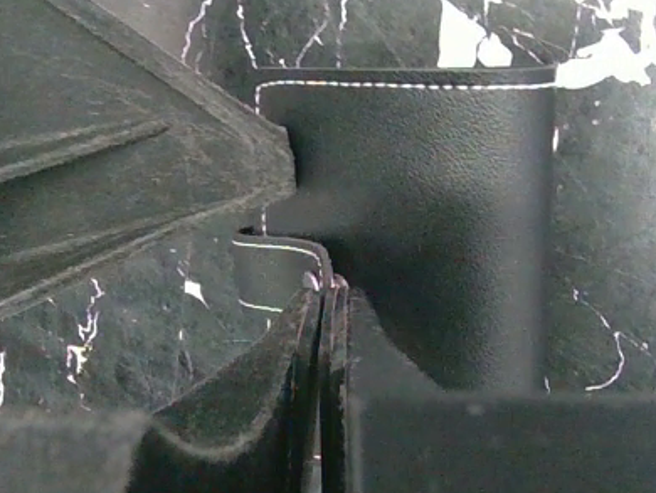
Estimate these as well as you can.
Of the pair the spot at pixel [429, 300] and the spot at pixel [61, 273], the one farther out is the spot at pixel [429, 300].
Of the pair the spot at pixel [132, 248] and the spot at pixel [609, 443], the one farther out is the spot at pixel [132, 248].
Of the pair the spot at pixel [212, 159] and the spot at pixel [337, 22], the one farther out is the spot at pixel [337, 22].
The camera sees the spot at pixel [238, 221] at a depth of 19.0 cm.
